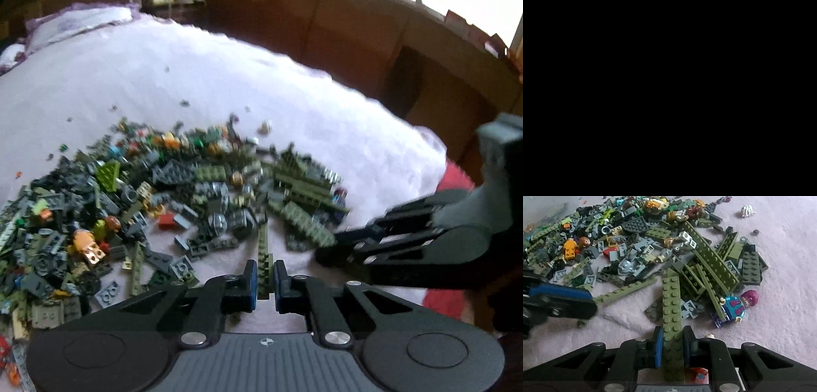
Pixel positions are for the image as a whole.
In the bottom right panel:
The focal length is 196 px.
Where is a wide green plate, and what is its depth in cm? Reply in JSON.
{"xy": [671, 312], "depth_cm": 15.8}
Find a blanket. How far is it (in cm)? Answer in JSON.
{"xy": [802, 238], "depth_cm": 22.2}
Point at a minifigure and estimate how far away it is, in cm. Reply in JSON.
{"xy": [737, 306], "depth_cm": 16.5}
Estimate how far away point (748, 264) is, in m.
0.188
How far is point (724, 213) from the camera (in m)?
0.284
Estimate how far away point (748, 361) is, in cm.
7.8
